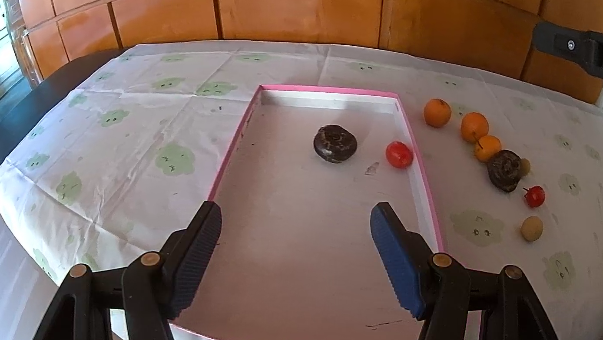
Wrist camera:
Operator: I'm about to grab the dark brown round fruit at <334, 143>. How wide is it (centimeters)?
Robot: 4.3cm
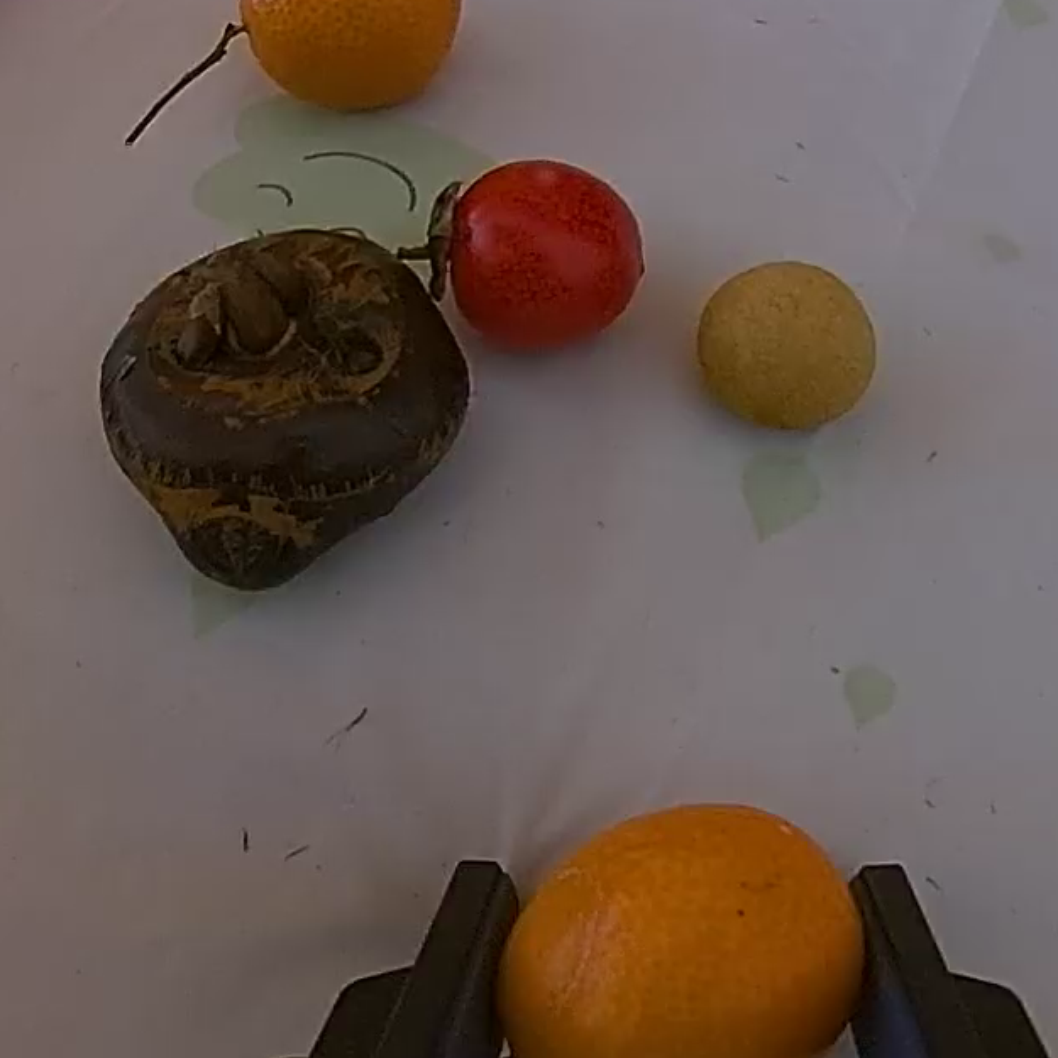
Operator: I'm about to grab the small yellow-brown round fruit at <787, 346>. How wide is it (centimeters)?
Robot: 2.5cm
